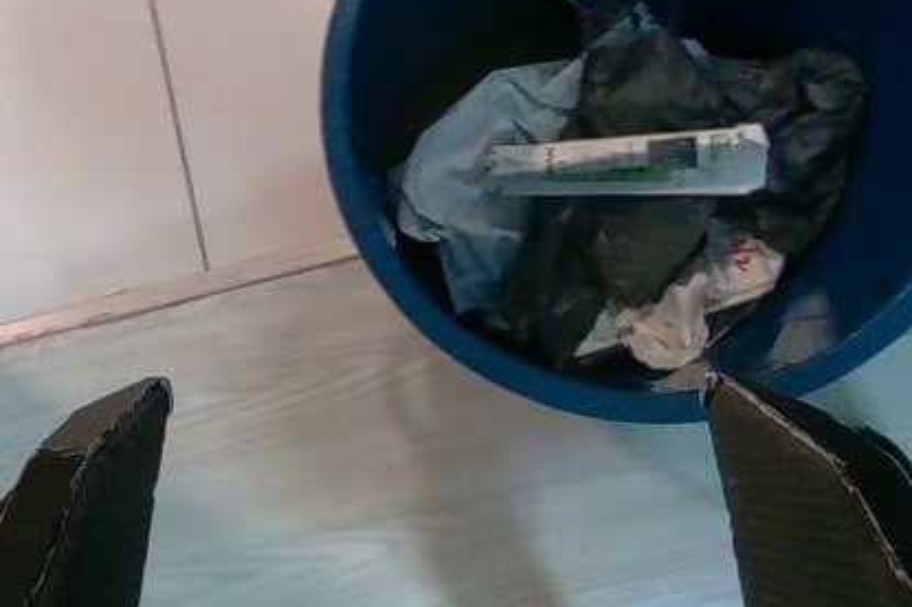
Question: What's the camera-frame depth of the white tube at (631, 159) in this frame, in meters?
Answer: 0.453 meters

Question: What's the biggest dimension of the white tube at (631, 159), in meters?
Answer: 0.139 meters

